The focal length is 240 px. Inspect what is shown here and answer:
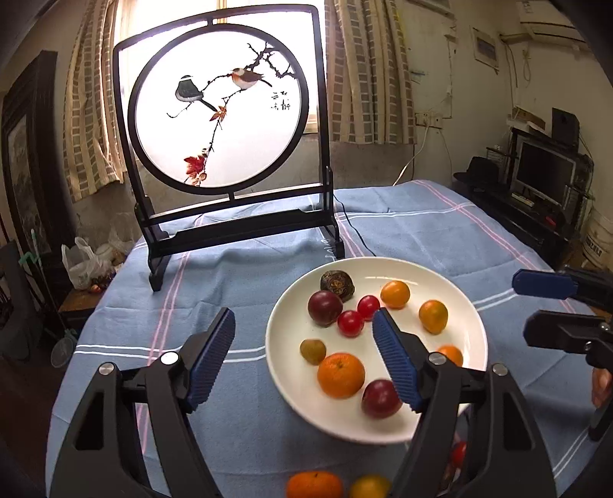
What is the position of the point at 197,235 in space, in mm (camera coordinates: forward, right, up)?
(410, -197, 31)

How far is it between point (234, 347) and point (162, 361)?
0.708 ft

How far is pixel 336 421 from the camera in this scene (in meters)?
0.167

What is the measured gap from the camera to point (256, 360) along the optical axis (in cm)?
24.9

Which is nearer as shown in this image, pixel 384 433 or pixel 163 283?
pixel 384 433

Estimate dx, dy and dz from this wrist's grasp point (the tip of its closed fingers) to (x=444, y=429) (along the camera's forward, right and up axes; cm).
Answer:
(-9.0, 3.8, -1.3)

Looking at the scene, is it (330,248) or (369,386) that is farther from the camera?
(330,248)

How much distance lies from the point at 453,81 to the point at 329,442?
1.567 m

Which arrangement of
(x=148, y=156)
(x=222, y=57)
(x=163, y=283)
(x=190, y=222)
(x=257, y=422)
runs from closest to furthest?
(x=257, y=422)
(x=222, y=57)
(x=148, y=156)
(x=163, y=283)
(x=190, y=222)

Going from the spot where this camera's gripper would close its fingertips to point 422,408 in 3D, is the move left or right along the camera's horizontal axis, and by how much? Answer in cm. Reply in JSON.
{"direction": "right", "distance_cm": 3.9}

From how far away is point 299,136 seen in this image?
0.368 meters

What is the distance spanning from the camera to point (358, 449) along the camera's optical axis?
0.154 meters

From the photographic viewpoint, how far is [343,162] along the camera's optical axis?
1.085 metres

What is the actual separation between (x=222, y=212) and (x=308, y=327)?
420 millimetres

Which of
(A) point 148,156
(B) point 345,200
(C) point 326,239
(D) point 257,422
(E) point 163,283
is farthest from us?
(B) point 345,200

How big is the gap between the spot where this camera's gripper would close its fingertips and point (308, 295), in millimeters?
177

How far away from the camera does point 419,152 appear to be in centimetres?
106.5

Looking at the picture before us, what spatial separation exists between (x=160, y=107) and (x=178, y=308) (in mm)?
320

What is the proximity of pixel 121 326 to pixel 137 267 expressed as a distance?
0.168m

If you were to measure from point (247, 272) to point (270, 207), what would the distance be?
240 millimetres

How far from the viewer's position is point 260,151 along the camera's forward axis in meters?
0.364

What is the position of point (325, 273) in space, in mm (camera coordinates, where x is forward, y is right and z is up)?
(319, 31, -29)

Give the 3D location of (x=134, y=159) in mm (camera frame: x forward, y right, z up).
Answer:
(308, -292, 160)

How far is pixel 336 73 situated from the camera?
0.748 meters

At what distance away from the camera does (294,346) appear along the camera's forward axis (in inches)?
9.87

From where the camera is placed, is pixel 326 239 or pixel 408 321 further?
pixel 326 239

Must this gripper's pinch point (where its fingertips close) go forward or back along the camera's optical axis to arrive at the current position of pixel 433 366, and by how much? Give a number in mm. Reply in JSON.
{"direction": "back", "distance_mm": 64}
